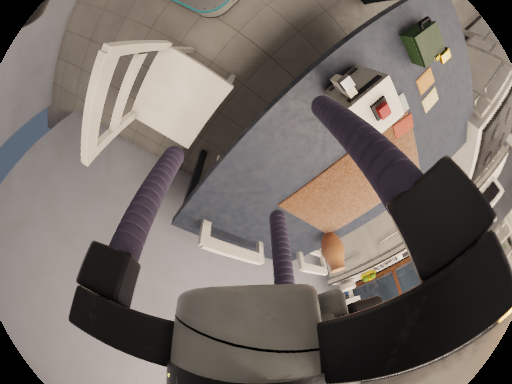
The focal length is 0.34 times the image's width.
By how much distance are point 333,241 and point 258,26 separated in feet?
5.30

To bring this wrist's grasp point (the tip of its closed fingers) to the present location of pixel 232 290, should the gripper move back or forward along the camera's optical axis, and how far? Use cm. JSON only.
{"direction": "back", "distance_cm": 10.1}

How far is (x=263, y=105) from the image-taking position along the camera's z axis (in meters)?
1.26

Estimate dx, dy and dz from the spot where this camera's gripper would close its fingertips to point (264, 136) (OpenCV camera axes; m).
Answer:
(0.033, -0.193, 0.514)

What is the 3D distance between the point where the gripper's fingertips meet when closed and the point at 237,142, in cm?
56.4

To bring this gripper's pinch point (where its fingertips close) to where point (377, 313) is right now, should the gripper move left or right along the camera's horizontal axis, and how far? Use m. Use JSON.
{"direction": "right", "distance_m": 0.024}

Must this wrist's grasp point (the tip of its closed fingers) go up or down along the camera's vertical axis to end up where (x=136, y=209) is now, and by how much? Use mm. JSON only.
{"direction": "down", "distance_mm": 34}

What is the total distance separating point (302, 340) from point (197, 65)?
0.92 metres

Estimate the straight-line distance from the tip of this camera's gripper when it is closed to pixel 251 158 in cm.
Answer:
59.9

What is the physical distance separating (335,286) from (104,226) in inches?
126.77

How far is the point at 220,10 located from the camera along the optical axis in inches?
22.98

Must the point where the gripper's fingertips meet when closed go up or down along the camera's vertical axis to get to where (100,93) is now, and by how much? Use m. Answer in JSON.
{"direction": "up", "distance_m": 0.282}

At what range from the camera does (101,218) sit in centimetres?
85.3

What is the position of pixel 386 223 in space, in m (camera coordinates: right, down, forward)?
(1.706, 0.412, 1.781)

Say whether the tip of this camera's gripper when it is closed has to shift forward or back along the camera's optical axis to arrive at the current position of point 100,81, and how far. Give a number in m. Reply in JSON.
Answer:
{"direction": "forward", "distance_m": 0.139}

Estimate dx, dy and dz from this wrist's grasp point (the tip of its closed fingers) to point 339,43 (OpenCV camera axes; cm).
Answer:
(29.6, -50.2, 26.0)

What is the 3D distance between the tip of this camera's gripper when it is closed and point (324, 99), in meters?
0.07

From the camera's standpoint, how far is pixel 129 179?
1177 millimetres

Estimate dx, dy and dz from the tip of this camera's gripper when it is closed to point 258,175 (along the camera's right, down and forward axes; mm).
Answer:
(11, -51, 658)

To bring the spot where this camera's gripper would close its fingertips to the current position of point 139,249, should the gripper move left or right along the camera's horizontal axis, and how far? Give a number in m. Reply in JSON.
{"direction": "left", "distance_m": 0.056}
